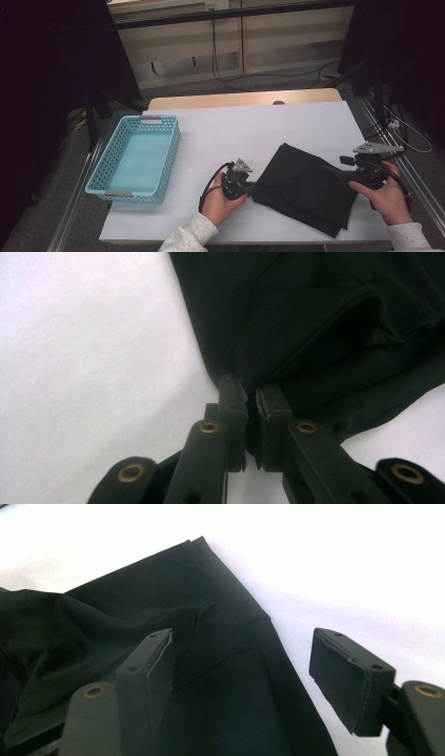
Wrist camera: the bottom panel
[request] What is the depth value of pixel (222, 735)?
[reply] Maybe 12.1 centimeters.
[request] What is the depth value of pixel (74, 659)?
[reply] Maybe 17.2 centimeters.
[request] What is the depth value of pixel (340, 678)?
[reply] Maybe 7.9 centimeters.
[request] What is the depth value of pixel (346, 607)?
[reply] Maybe 17.9 centimeters.
